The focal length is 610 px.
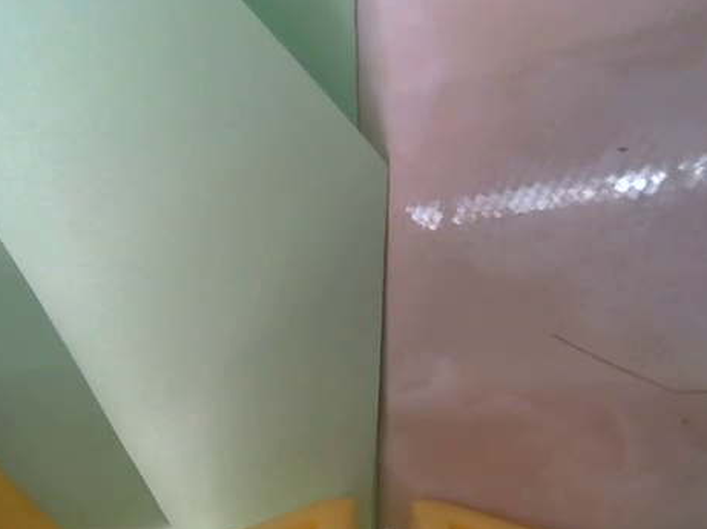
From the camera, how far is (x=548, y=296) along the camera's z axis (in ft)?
0.231

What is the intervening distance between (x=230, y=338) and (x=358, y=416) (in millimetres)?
24

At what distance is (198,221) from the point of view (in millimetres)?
93

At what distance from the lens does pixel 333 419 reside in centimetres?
9.3

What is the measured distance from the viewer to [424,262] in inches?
3.12

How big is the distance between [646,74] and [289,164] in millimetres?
46

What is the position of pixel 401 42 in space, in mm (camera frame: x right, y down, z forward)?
(6, -27, 75)

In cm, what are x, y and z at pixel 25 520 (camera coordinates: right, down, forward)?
(-6.2, 4.9, 11.4)

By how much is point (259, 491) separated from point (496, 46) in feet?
0.258

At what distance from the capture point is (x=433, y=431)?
8.4 centimetres

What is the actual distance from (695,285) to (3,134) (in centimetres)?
10.0

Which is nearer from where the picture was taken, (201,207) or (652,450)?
(652,450)

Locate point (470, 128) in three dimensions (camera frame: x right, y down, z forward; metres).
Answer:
(0.014, -0.016, 0.072)

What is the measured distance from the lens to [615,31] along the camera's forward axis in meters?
0.061

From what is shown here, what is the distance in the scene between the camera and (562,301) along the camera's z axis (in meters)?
0.069

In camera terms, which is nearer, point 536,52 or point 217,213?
point 536,52

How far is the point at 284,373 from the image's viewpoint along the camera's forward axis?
0.308 ft

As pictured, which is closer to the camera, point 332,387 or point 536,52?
point 536,52

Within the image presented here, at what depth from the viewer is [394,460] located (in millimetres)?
88

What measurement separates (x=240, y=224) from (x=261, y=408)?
0.030 metres
